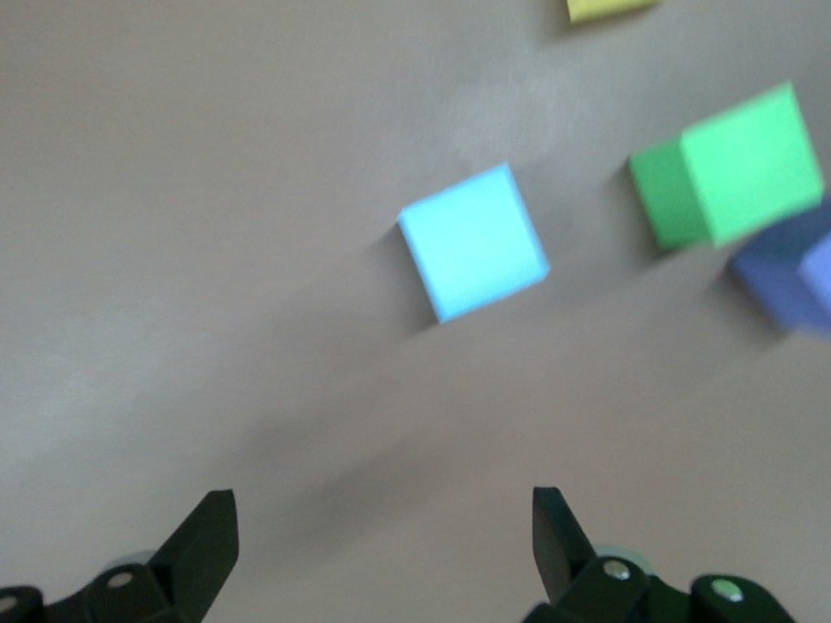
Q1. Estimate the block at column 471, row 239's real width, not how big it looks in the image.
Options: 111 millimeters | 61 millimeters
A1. 61 millimeters

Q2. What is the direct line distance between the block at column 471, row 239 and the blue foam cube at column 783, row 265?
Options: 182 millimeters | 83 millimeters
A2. 182 millimeters

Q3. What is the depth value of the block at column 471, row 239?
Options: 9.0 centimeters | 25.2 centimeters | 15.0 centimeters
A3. 25.2 centimeters

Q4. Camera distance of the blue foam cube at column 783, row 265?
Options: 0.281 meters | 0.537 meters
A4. 0.281 meters

